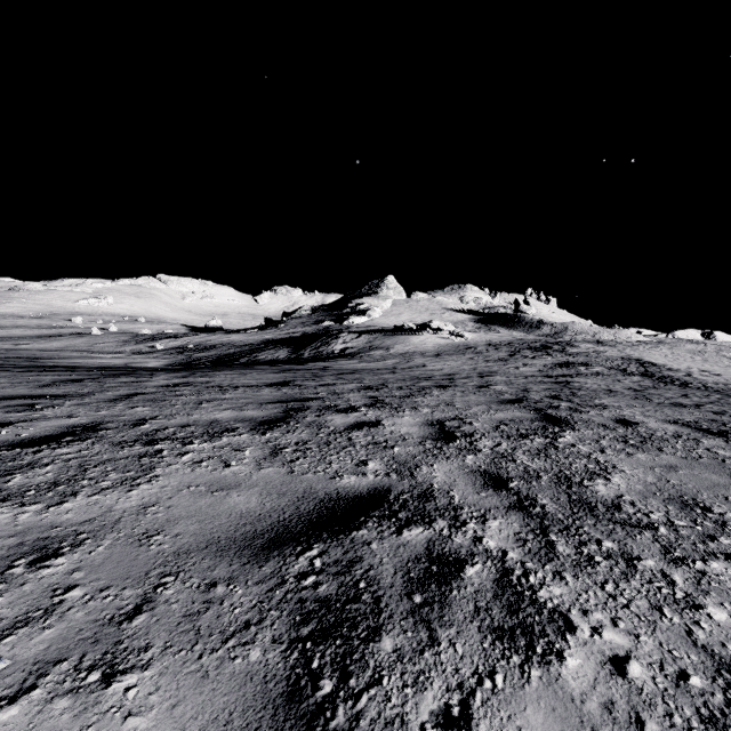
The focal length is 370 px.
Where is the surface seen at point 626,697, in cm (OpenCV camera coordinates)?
(86, 110, 121)

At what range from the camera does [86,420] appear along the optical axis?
4.23m

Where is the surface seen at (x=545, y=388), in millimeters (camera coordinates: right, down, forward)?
(4953, 645, 10062)

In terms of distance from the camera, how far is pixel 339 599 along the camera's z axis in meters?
1.58

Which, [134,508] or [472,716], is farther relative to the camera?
[134,508]

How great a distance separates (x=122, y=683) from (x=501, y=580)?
155 cm

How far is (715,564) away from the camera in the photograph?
78.2 inches

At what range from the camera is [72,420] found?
13.8ft

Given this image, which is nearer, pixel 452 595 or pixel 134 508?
pixel 452 595

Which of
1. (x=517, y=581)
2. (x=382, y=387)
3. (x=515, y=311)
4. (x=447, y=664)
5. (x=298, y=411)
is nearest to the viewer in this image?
(x=447, y=664)

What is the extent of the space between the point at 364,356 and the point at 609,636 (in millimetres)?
24590

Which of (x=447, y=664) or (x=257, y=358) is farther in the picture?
(x=257, y=358)

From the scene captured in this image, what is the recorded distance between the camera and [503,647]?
138cm

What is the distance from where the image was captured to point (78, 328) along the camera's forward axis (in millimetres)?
72750

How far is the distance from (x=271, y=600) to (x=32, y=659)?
0.79 meters

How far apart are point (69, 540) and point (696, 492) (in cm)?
436

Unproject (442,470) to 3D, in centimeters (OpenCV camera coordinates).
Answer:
(68, 92, 322)

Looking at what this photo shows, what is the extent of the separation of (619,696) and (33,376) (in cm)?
1056

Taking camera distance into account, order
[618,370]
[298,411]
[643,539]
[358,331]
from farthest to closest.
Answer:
[358,331] > [618,370] > [298,411] > [643,539]

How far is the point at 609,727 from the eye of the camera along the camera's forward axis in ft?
3.64

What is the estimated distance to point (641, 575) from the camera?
186 cm

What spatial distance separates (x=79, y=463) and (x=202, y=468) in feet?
3.22

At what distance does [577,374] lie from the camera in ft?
50.8
